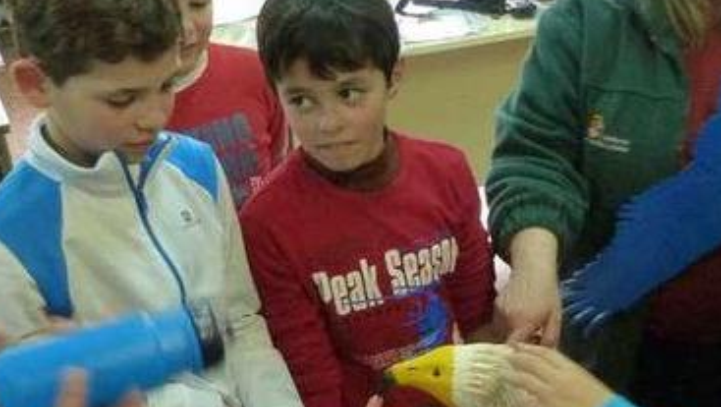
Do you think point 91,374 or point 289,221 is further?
point 289,221

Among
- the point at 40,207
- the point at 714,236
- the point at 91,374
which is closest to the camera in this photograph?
the point at 91,374

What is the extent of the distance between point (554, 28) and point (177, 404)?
0.78 m

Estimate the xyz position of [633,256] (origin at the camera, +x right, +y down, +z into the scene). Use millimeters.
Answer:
(399, 77, 1696)

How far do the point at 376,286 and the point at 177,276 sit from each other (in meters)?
0.28

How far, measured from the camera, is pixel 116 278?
143cm

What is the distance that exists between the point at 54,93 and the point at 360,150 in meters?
0.39

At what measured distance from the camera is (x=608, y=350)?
5.77 feet

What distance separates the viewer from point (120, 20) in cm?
144

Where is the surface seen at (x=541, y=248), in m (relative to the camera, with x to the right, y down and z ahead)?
(0.25, 0.06, 1.65)

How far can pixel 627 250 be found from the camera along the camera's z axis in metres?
1.70

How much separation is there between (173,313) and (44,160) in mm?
376

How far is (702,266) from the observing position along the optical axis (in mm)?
1704

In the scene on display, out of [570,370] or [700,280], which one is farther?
[700,280]

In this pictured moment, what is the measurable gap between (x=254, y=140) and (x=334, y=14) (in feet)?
1.94

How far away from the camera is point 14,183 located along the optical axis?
1426 mm

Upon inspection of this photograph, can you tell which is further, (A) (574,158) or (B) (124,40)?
(A) (574,158)

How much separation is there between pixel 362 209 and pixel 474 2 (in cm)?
206

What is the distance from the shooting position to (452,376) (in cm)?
141

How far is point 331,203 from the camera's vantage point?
5.30ft

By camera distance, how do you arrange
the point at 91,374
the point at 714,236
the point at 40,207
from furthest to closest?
the point at 714,236 > the point at 40,207 > the point at 91,374

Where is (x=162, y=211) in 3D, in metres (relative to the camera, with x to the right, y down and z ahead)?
(-0.24, 0.01, 1.51)

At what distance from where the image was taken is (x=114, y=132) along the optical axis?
1446mm
